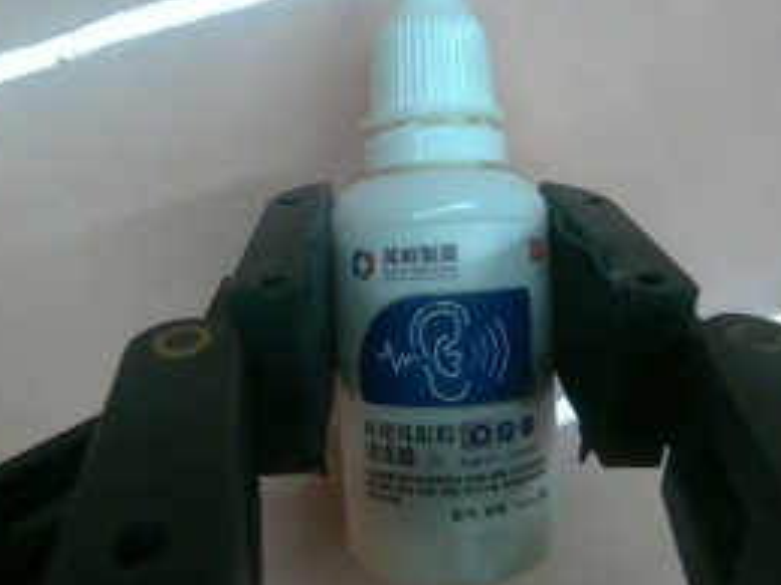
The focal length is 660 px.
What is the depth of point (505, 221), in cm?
7.6
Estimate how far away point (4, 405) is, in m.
0.103
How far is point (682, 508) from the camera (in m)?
0.071
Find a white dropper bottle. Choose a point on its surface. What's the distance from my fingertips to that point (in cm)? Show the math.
Where the fingertips would meet: at (430, 253), depth: about 10.8 cm
White dropper bottle: at (441, 318), depth: about 7.5 cm
Ahead = object depth - fingertip depth = 7.5 - 10.8 = -3.3 cm
Right of the fingertips: about 0.0 cm
Down from the fingertips: about 0.9 cm
Straight-line distance = sqrt(ahead^2 + right^2 + down^2) = sqrt((-3.3)^2 + 0.0^2 + 0.9^2) = 3.4 cm
